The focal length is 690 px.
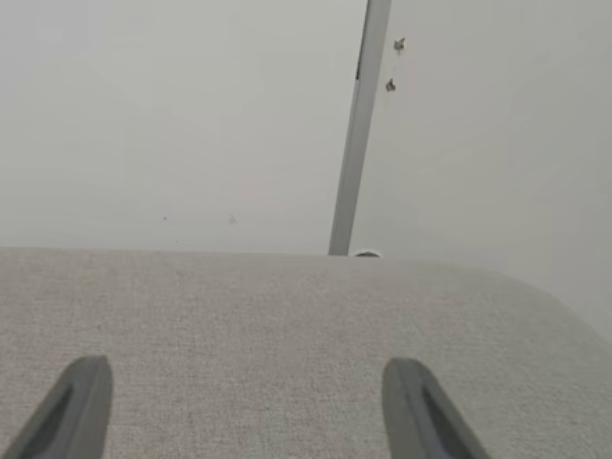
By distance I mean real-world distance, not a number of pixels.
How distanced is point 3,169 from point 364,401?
42.2cm

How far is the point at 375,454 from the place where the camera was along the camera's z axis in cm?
30.7

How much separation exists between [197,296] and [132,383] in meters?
0.099

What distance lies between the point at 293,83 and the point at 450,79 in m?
0.165

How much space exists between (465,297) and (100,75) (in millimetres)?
351

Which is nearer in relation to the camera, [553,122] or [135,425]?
[135,425]

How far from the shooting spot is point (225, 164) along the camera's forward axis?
0.645m

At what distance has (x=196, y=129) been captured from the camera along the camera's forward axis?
62.3 cm

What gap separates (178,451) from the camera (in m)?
0.285

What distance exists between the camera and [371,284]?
474 millimetres

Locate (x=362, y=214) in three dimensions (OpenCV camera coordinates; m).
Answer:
(0.058, -0.015, 0.739)

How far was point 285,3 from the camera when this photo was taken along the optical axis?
0.589 metres

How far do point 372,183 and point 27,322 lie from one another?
0.441 m

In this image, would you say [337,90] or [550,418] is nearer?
[550,418]

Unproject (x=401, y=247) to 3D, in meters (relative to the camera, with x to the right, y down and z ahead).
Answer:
(0.103, 0.021, 0.766)

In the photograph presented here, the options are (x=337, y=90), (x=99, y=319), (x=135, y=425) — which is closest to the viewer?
(x=135, y=425)

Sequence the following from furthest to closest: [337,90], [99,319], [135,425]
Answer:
[337,90]
[99,319]
[135,425]

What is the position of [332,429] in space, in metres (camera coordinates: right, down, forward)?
(0.012, 0.093, 0.316)

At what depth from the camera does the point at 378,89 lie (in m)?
0.672

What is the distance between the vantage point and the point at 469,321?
0.450m

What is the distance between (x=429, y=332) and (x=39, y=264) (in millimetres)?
246

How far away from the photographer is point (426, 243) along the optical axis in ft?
2.523
